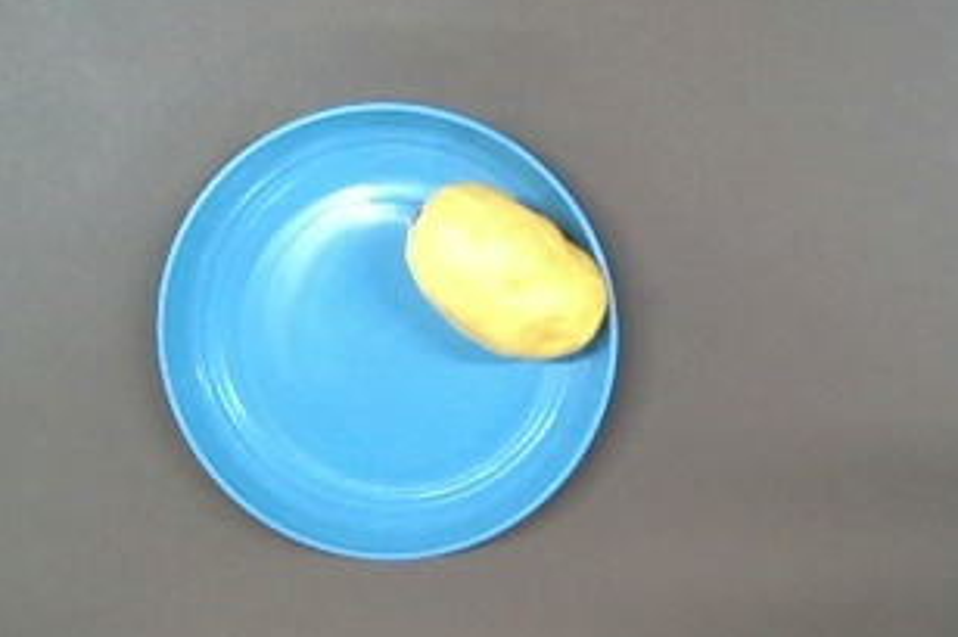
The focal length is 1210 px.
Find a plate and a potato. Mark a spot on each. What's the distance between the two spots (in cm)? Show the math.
Plate: pixel (325, 396), depth ≈ 54.3 cm
Potato: pixel (511, 268), depth ≈ 48.6 cm
Difference across the image ≈ 10.0 cm
Depth difference = 54.3 - 48.6 = 5.7 cm
Total distance = √(difference across the image² + depth difference²) = √(10.0² + 5.7²) = 11.5 cm
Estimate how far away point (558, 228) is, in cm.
53.1
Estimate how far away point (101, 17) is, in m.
0.52
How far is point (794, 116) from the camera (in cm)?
53.6
